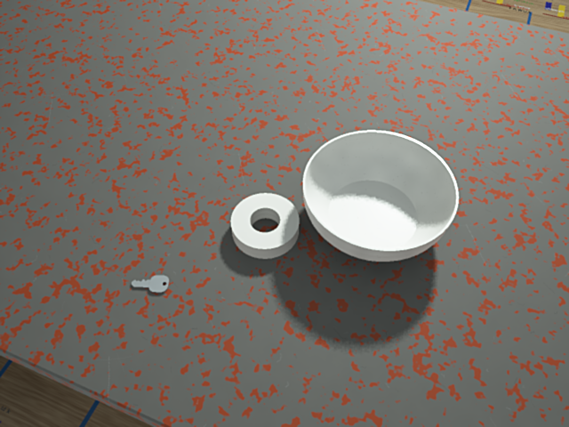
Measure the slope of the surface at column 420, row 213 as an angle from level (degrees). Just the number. 33
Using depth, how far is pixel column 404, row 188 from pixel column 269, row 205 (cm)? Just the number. 15
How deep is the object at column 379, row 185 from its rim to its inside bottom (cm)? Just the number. 5
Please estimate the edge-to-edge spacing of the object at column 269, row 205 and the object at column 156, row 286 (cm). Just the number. 8
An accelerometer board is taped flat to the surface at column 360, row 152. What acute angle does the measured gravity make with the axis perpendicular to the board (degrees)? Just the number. 63
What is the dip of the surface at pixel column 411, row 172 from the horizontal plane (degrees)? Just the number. 51
